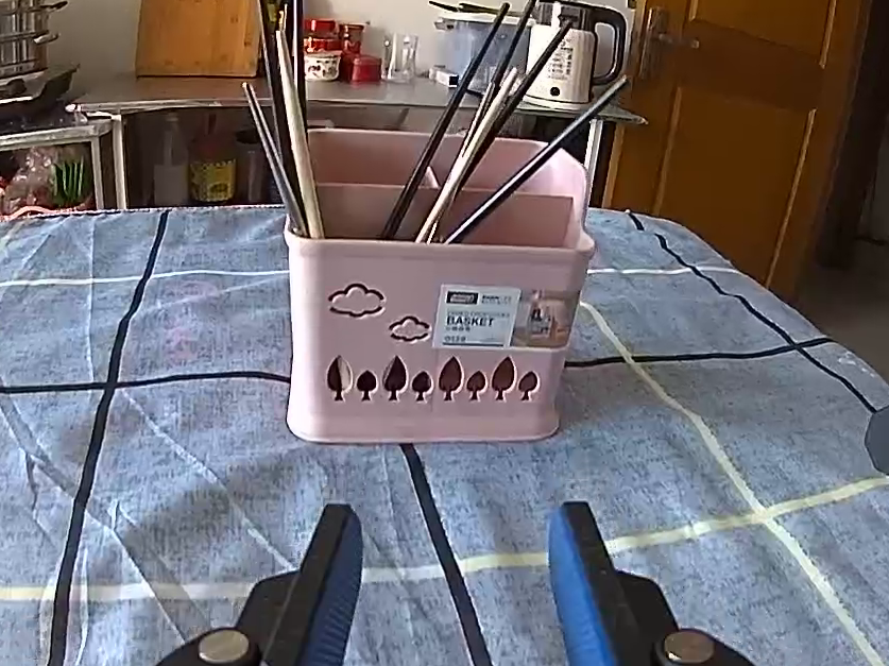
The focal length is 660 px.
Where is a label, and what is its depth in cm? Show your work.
Pixel: (475, 316)
Opposite edges: (435, 315), (516, 318)
Size in pixels = √((516 − 435)² + (318 − 315)²) = 81 px
True size ≈ 3.9 cm
Depth = focal length × true size ÷ size in pixels = 660 × 3.9 ÷ 81 = 31.8 cm
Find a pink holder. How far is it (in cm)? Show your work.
Pixel: (416, 344)
Opposite edges: (290, 285), (582, 285)
Size in pixels = 582 − 290 = 292 px
True size ≈ 13.9 cm
Depth = focal length × true size ÷ size in pixels = 660 × 13.9 ÷ 292 = 31.4 cm
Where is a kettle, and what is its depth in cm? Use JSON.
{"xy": [569, 75], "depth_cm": 128.0}
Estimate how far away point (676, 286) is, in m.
0.562
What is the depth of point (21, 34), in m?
1.028
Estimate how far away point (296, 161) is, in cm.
27.3
